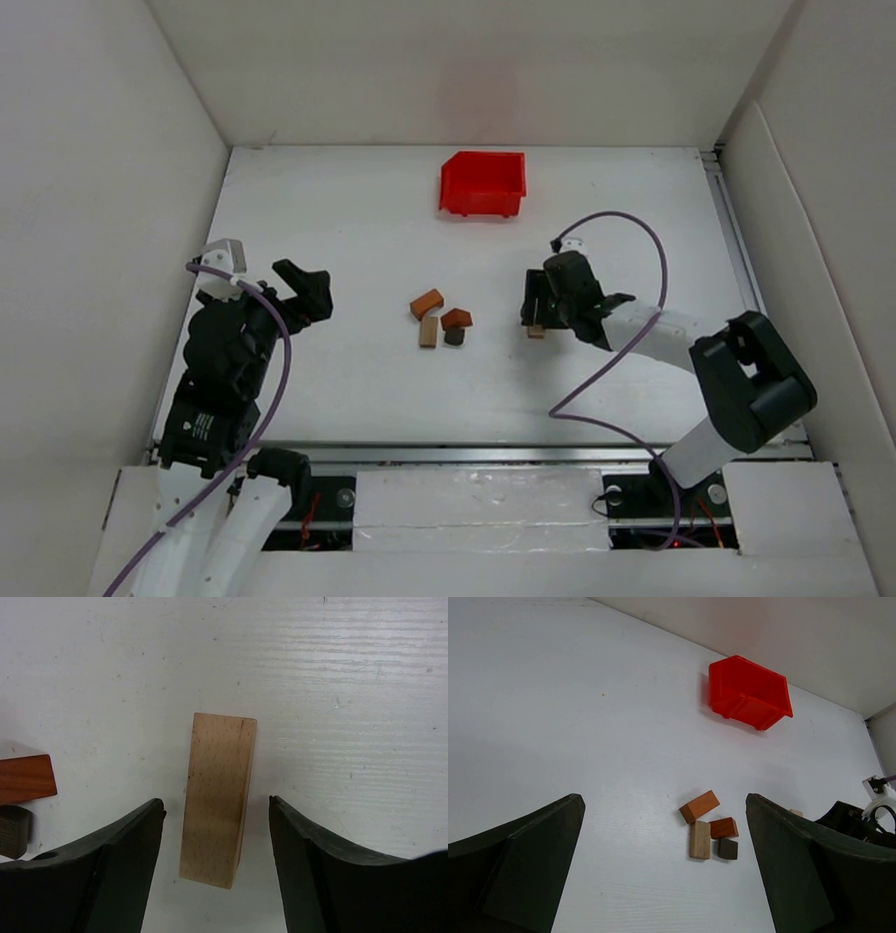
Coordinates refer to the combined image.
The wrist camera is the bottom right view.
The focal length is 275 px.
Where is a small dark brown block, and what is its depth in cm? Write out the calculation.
Position in the image: (728, 848)
Opposite edges: (727, 838), (727, 859)
Apparent span = 859 - 838 = 21 px
True span ≈ 3.4 cm
Depth = focal length · true span / apparent span = 275 · 3.4 / 21 = 44.5 cm
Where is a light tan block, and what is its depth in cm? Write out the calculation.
Position in the image: (699, 839)
Opposite edges: (699, 821), (699, 859)
Apparent span = 859 - 821 = 38 px
True span ≈ 6.0 cm
Depth = focal length · true span / apparent span = 275 · 6.0 / 38 = 43.4 cm
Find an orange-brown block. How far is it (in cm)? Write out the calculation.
Position in the image: (699, 807)
Opposite edges: (682, 816), (715, 796)
Apparent span = √((715 - 682)² + (816 - 796)²) = 39 px
True span ≈ 6.6 cm
Depth = focal length · true span / apparent span = 275 · 6.6 / 39 = 46.5 cm
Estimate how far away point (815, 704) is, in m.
0.799
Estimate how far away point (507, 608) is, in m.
0.493
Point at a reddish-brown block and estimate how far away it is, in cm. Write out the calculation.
Position in the image: (724, 827)
Opposite edges: (710, 829), (736, 826)
Apparent span = √((736 - 710)² + (829 - 826)²) = 26 px
True span ≈ 4.4 cm
Depth = focal length · true span / apparent span = 275 · 4.4 / 26 = 46.5 cm
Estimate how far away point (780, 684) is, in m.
0.629
